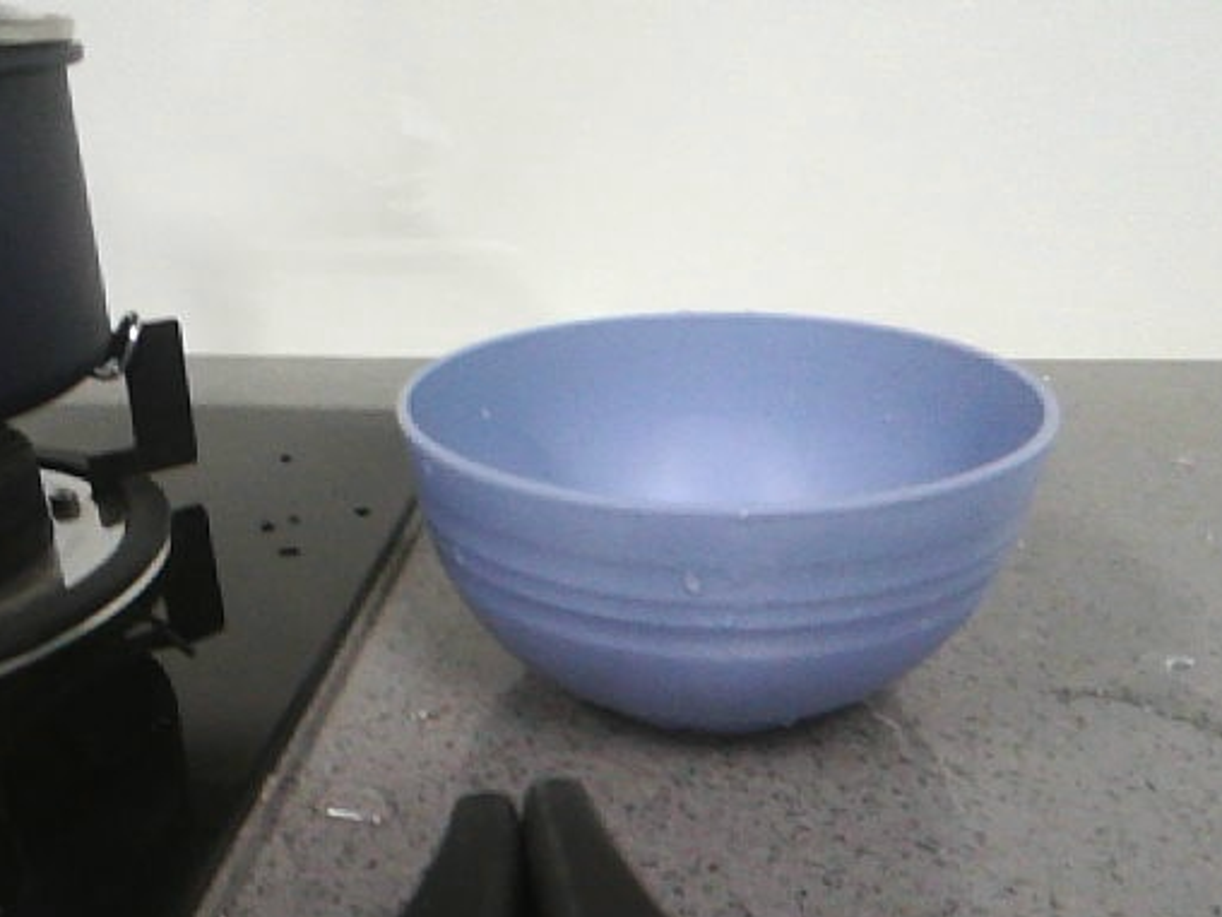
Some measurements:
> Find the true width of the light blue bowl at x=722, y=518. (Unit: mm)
122
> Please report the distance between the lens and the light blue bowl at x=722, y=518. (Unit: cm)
21.2
